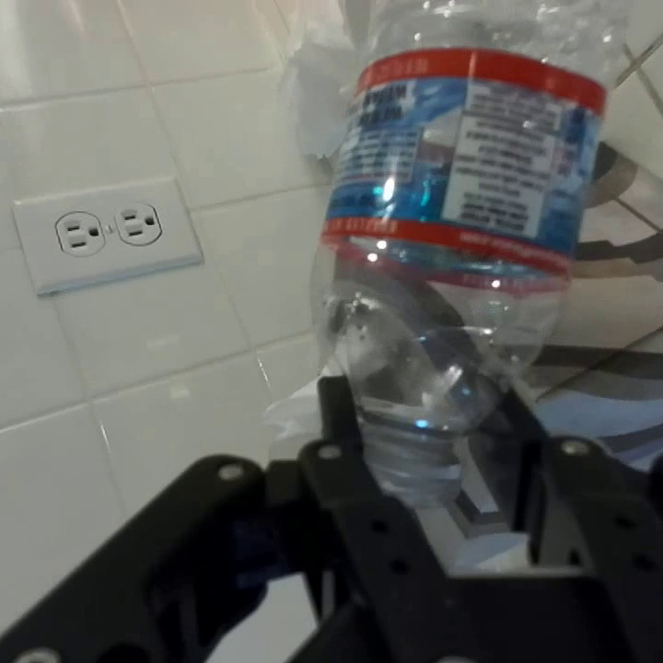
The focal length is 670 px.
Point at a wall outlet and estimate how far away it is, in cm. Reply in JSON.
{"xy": [100, 236], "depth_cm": 44.4}
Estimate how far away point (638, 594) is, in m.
0.081
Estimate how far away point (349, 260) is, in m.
0.147
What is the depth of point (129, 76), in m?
0.503
